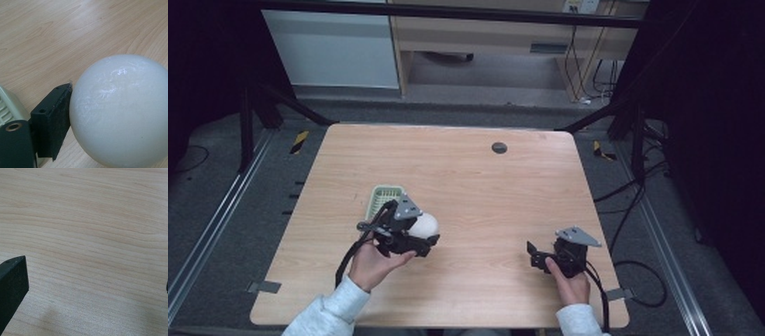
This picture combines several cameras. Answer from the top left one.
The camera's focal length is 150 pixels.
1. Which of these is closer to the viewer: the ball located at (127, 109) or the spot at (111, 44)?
The ball located at (127, 109).
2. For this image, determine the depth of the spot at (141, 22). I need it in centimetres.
Approximately 27.6 centimetres.
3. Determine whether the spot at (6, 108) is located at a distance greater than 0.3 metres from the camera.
No.
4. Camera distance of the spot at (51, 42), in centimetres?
Approximately 28.5 centimetres.
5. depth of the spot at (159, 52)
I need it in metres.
Approximately 0.238 metres.
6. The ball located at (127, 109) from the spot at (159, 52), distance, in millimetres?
Approximately 210 millimetres.
